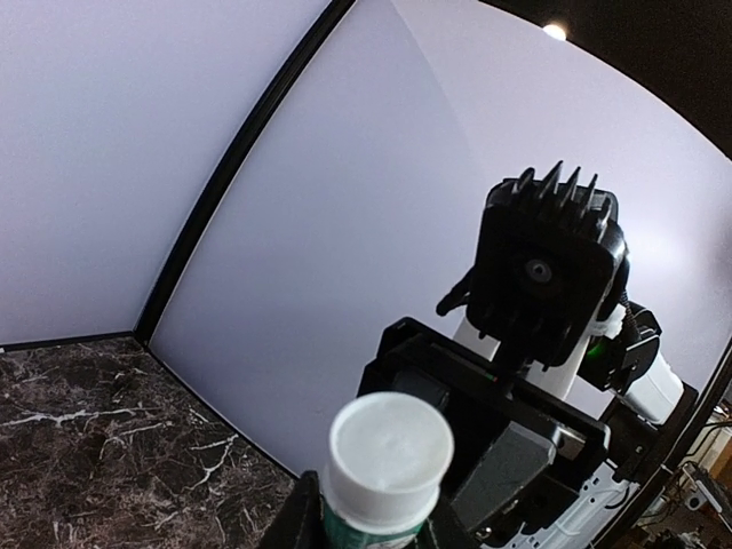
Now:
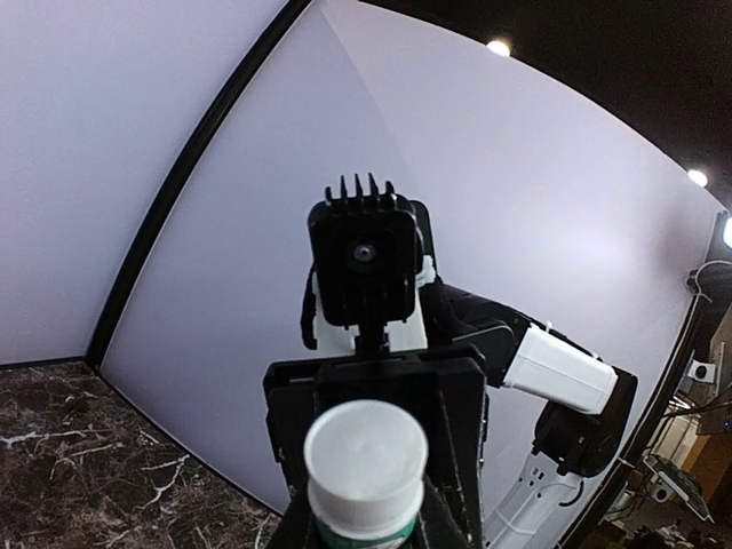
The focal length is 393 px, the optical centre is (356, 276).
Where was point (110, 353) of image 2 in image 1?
[160, 329]
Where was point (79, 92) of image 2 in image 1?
[136, 68]
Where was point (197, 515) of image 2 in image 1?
[244, 496]
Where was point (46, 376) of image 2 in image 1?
[95, 352]
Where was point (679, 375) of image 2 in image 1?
[725, 385]
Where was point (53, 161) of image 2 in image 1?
[108, 138]
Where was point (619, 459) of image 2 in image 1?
[660, 464]
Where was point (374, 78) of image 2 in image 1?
[440, 61]
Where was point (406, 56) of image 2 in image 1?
[472, 41]
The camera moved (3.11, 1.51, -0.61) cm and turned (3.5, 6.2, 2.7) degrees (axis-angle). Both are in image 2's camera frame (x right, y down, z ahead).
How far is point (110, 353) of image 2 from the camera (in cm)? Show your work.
In image 1: (160, 329)
Lens distortion: too large to triangulate
Depth ≈ 73.0 cm
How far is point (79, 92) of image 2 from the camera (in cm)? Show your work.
In image 1: (136, 68)
Lens distortion: too large to triangulate
Depth ≈ 42.0 cm
